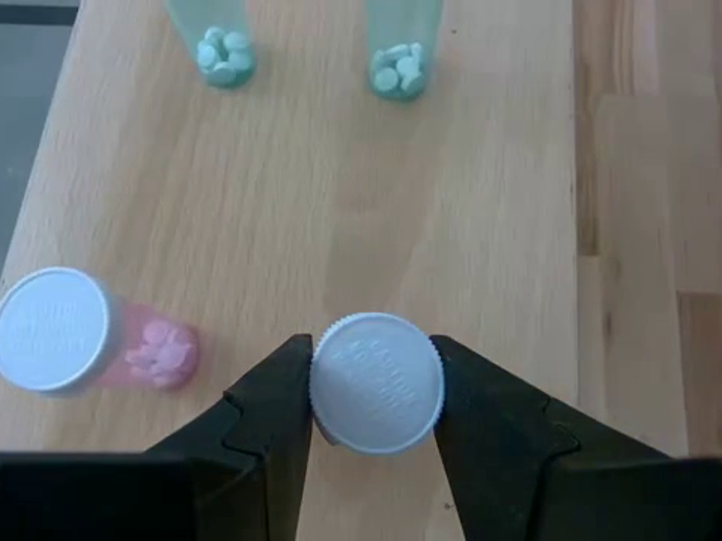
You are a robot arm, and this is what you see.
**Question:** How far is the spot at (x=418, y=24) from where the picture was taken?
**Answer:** 15.6 centimetres

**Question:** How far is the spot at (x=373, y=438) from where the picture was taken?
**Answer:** 9.0 centimetres

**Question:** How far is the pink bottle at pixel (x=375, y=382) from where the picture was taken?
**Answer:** 9.2 centimetres

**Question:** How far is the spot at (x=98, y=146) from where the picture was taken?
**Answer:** 17.4 centimetres

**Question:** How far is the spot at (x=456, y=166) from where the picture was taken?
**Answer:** 16.7 centimetres

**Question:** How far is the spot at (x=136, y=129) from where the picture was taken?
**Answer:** 17.5 centimetres

